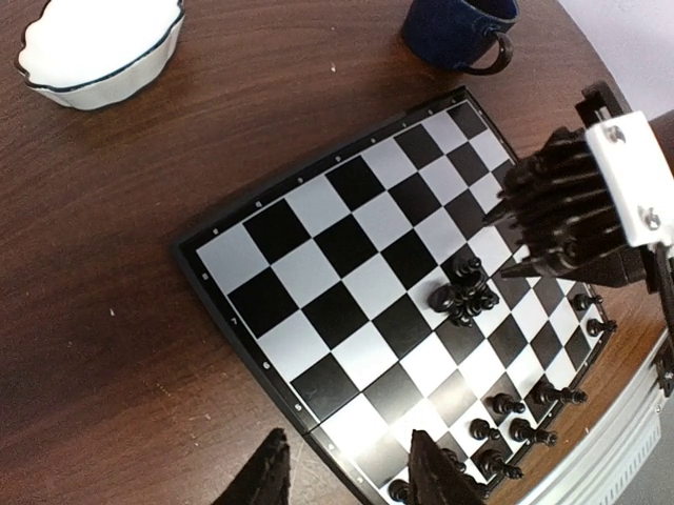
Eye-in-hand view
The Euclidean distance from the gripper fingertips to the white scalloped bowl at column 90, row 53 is thirteen inches.
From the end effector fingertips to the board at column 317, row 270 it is five inches.
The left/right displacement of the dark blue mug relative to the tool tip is three inches to the right.
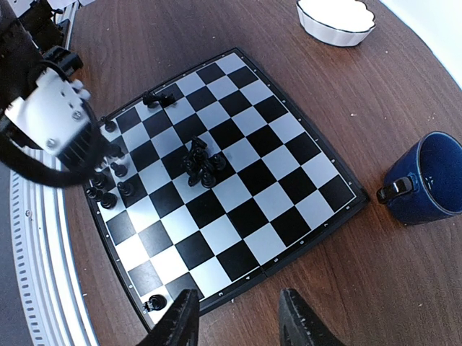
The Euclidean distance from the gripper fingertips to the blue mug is eight inches.
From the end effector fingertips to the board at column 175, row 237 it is six inches.
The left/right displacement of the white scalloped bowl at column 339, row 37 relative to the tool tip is six inches to the right.
